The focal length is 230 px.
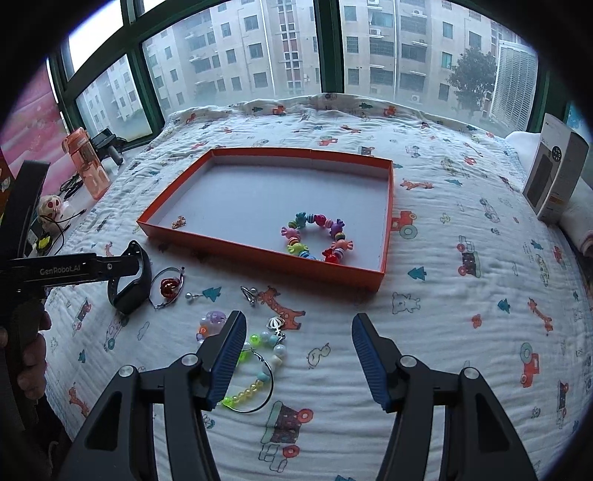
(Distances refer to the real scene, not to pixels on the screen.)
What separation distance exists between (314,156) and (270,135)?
17.1cm

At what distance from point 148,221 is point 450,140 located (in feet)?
1.94

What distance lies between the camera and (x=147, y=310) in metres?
0.20

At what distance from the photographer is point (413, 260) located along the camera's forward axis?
0.20 m

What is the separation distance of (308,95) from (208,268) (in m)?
0.50

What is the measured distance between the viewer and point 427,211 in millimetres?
246

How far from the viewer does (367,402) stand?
0.13 m

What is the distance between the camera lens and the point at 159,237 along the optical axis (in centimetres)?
25.7

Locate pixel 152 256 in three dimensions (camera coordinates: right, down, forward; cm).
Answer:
(-18.2, 0.1, 24.4)

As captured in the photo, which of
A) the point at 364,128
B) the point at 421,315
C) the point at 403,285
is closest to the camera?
the point at 421,315

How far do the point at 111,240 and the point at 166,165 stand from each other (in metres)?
0.22

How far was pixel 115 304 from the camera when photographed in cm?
17.9

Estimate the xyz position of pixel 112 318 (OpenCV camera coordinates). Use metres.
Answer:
(-0.214, 0.072, 0.190)

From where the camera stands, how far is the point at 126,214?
32.0 cm

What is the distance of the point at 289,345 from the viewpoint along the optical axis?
6.61 inches

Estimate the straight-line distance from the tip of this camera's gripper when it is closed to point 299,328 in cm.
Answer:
5.2

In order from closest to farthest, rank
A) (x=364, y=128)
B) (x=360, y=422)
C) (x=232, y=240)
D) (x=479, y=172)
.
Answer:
1. (x=360, y=422)
2. (x=232, y=240)
3. (x=479, y=172)
4. (x=364, y=128)

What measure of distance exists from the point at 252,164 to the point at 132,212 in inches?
9.24

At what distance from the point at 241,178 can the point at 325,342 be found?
0.27 metres

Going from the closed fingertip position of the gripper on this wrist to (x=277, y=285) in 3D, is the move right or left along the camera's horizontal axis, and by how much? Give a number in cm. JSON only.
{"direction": "left", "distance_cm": 1.9}

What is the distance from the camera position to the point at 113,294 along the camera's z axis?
0.670 feet

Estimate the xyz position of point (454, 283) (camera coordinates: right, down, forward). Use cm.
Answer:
(15.1, 2.7, 18.2)

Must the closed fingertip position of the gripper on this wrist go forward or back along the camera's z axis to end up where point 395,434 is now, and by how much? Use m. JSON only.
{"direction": "back", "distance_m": 0.088}

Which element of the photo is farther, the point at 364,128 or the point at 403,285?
the point at 364,128

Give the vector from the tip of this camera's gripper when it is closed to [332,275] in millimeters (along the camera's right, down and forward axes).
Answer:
(28, -20, 58)

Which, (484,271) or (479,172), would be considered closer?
(484,271)

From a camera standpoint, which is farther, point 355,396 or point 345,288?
point 345,288
